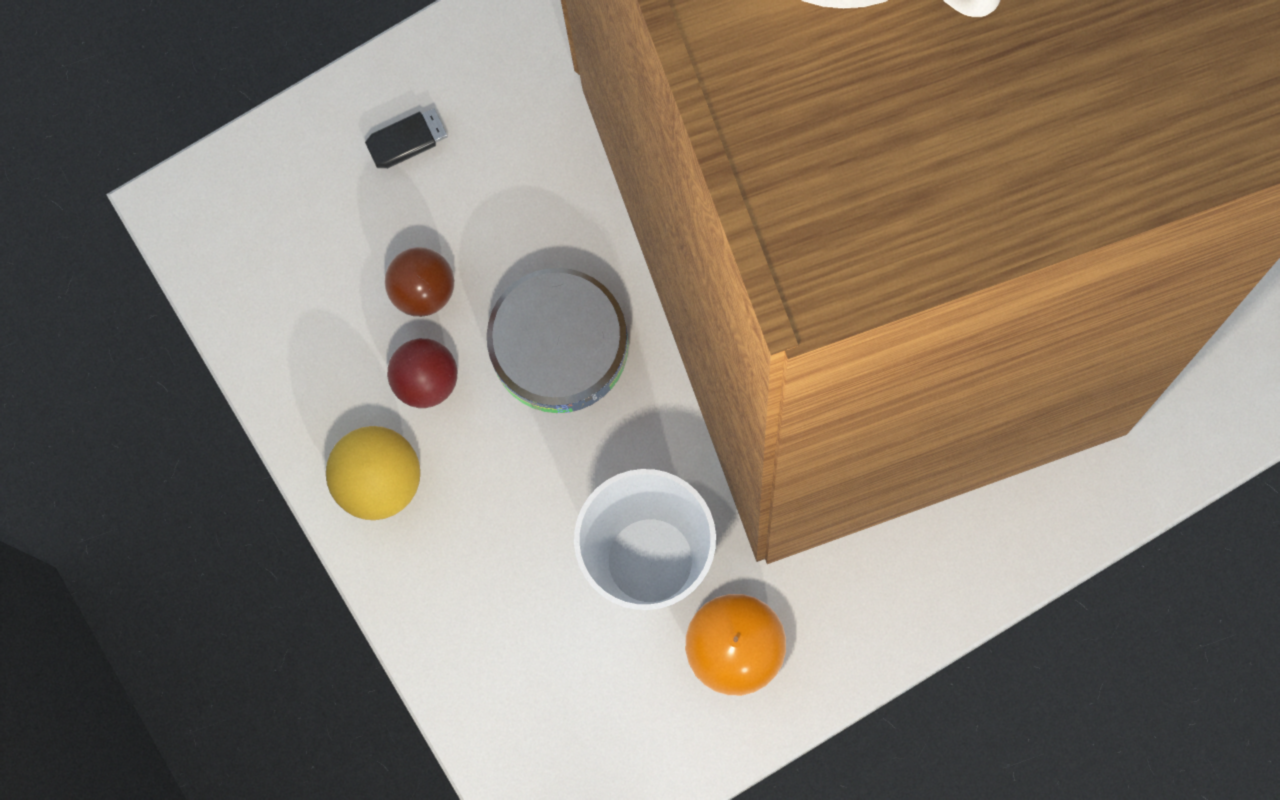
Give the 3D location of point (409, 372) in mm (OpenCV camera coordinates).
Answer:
(-138, -16, 1549)

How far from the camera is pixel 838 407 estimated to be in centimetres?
110.2

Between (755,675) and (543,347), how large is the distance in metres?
0.235

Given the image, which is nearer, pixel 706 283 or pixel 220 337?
pixel 706 283

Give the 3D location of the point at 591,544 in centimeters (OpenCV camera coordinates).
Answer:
(-2.8, 8.4, 150.4)

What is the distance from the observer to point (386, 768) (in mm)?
2364

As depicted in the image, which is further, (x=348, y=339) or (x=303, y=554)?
(x=303, y=554)

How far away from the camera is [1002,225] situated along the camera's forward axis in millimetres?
965

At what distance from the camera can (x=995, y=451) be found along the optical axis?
1.426 m

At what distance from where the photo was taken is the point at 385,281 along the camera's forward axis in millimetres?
1573

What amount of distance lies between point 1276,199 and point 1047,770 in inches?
55.77

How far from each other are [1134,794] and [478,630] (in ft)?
3.189

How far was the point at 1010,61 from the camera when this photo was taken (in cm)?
97.7

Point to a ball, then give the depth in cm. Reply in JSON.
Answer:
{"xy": [419, 281], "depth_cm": 155.9}

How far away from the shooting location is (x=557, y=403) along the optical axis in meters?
1.553

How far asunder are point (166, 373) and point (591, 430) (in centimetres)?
95.7

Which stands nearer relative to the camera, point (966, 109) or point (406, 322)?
point (966, 109)

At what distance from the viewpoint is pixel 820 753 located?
235.2 cm
